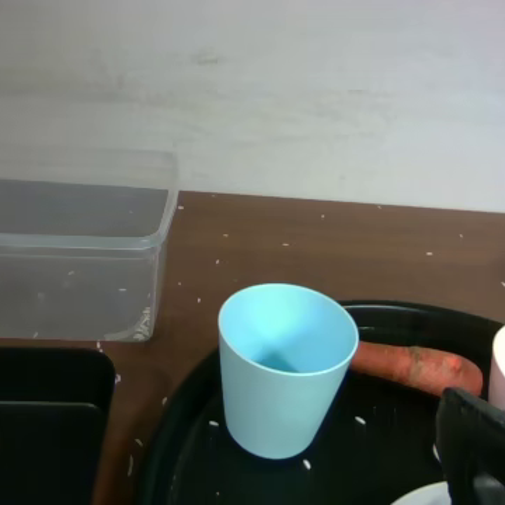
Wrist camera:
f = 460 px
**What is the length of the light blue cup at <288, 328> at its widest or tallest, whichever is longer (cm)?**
10.1 cm.

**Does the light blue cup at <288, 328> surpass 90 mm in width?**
No.

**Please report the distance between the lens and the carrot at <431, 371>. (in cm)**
30.9 cm.

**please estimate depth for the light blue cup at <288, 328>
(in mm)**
286 mm.

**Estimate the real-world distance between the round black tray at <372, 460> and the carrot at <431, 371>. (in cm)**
7.7 cm.

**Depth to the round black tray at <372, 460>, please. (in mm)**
275 mm.

